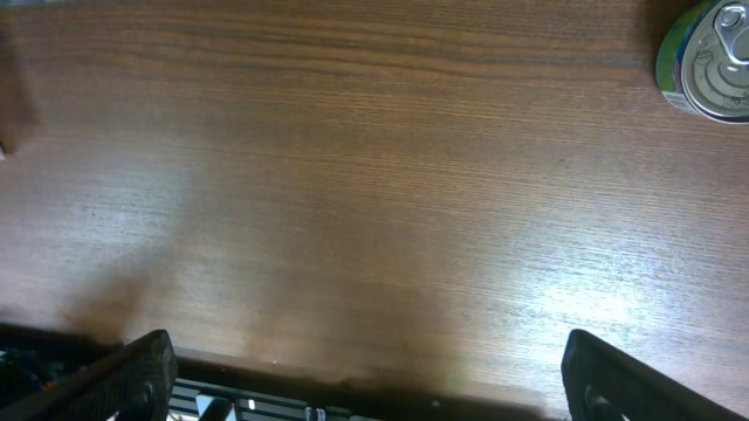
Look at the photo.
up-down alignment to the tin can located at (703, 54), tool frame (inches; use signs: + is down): -2.5
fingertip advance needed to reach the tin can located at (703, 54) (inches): 6.2
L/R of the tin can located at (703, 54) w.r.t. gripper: right
